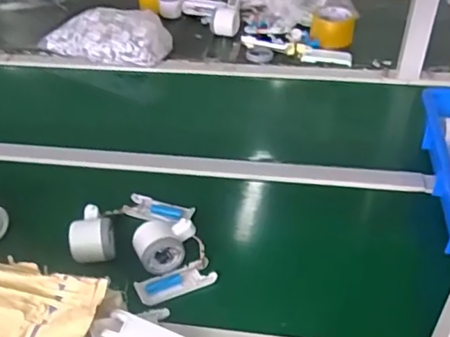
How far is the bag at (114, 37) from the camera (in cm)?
119.1
